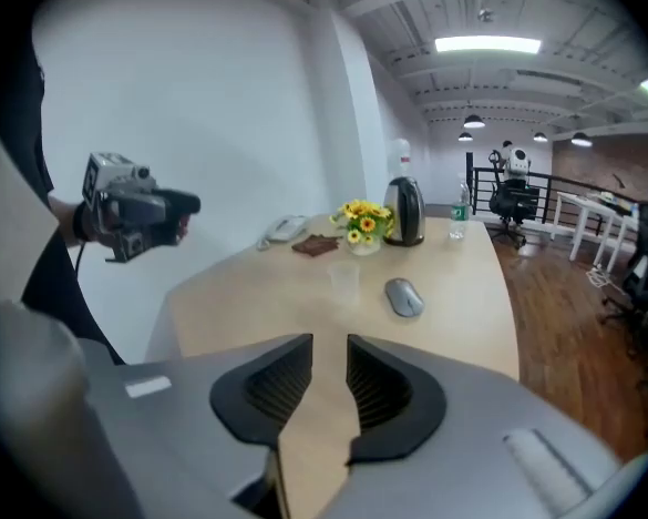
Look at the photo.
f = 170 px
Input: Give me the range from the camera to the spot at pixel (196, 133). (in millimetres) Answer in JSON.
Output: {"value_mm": 539}
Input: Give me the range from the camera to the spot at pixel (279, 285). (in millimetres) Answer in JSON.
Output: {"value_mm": 466}
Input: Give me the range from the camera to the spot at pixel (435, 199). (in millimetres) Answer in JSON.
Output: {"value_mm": 4525}
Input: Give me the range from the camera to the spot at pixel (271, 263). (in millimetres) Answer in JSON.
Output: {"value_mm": 611}
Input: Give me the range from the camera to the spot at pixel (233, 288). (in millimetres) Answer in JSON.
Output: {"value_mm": 493}
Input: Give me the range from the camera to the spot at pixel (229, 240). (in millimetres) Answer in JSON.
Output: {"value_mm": 769}
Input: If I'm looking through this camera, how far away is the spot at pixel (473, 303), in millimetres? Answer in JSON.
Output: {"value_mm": 263}
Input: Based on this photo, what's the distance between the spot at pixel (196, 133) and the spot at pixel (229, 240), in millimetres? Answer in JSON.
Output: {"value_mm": 530}
